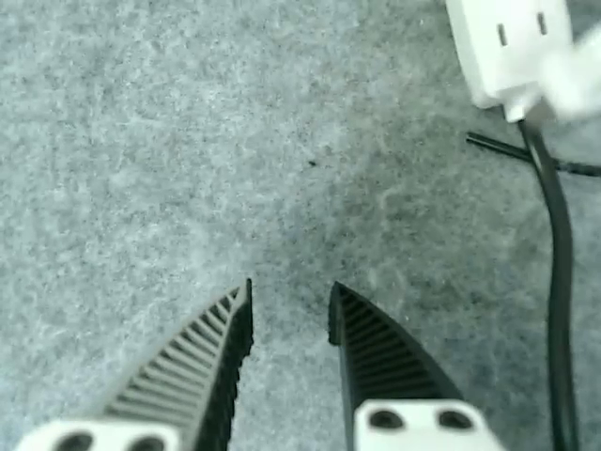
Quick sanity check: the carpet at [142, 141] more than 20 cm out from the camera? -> no
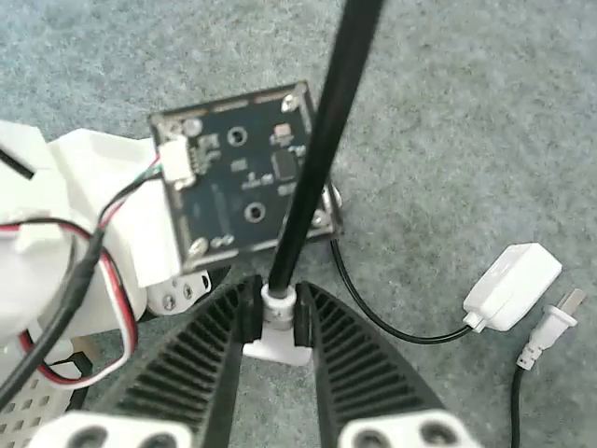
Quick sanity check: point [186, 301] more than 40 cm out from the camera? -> no
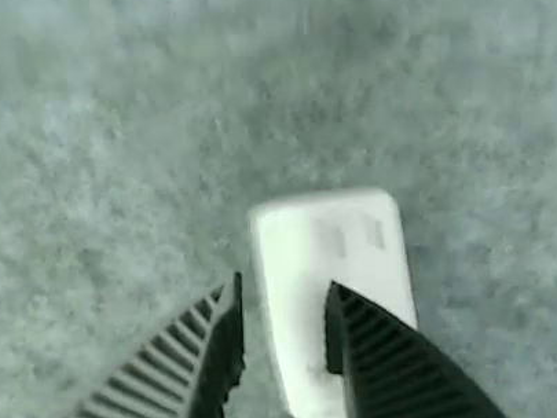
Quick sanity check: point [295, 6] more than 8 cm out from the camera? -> yes
